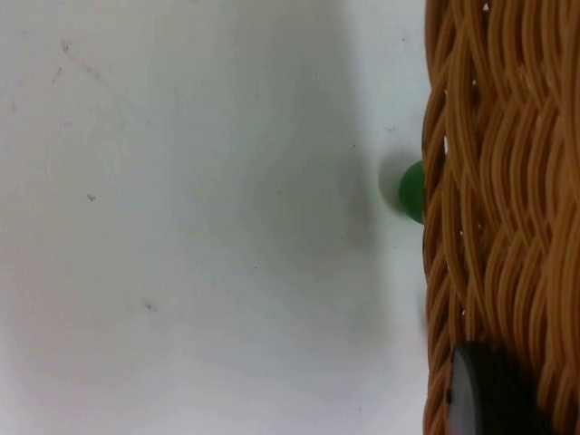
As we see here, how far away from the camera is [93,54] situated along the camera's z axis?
277 mm

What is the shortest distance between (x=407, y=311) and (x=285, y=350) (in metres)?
0.097

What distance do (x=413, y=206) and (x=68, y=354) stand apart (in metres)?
0.224

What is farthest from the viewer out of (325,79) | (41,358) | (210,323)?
(325,79)

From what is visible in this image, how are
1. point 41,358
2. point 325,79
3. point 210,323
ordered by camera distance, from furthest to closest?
1. point 325,79
2. point 210,323
3. point 41,358

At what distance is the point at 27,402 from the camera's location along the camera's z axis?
0.252m

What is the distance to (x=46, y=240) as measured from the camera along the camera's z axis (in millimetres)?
260

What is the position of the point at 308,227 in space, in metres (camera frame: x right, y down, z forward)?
(0.009, 0.000, 0.337)

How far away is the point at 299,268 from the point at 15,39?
0.188 metres

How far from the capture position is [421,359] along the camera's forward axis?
378 mm

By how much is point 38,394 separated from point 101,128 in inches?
5.06

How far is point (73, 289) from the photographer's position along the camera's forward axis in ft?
0.870

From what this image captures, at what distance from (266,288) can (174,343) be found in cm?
6.1

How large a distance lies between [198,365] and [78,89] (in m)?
0.152

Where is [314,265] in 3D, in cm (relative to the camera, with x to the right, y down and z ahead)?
(1.3, 2.3, 33.8)

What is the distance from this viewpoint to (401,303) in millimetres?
372

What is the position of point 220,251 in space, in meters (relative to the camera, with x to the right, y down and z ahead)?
(-0.040, 0.013, 0.306)

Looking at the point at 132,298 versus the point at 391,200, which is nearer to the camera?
the point at 132,298

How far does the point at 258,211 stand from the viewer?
1.049 feet

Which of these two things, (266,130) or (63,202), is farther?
(266,130)

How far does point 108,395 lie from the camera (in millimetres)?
271

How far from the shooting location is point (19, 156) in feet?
0.843

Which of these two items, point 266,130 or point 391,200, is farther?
point 391,200
